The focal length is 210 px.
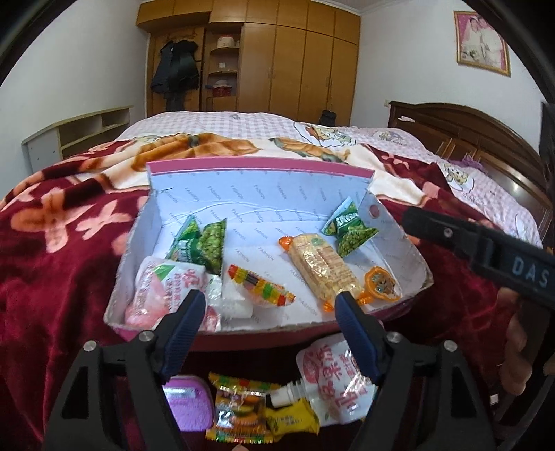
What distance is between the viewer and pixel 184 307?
90 millimetres

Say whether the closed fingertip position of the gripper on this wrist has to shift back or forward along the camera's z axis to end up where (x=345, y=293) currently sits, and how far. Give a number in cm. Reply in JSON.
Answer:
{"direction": "back", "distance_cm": 2.6}

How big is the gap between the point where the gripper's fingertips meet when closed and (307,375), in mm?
76

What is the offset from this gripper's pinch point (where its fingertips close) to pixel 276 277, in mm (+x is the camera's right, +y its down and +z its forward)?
(8, 5, 77)

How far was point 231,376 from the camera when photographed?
13.7 cm

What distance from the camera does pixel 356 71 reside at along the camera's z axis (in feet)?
6.931

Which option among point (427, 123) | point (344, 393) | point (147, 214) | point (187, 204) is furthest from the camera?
point (427, 123)

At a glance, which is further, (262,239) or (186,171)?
(262,239)

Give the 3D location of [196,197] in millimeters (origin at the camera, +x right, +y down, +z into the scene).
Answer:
(-84, -46, 236)

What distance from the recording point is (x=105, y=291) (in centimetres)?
15.8

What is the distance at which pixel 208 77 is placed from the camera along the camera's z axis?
2.309 metres

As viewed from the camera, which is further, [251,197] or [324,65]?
[324,65]

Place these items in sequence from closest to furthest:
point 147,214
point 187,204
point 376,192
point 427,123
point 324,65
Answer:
point 147,214 < point 187,204 < point 376,192 < point 427,123 < point 324,65

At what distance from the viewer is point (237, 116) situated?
85.7 cm

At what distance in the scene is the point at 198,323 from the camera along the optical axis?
98mm

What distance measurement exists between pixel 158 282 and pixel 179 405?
0.318 ft

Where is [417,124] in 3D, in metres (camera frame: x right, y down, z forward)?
(1.321, -0.996, 1.339)

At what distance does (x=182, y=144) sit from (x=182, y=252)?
1.488 ft

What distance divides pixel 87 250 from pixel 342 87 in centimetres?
318.5

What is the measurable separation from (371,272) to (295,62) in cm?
290.8

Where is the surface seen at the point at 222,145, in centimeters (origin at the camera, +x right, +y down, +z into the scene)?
(-13.0, -26.1, 55.4)

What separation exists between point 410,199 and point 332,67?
277.3 centimetres

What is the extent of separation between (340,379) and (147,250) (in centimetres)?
21.1

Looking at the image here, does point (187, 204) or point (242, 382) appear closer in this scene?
point (242, 382)

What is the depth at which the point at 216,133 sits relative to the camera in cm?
70.7

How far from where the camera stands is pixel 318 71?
2111mm

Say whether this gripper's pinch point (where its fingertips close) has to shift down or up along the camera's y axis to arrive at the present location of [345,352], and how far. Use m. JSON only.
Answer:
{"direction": "down", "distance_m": 0.049}
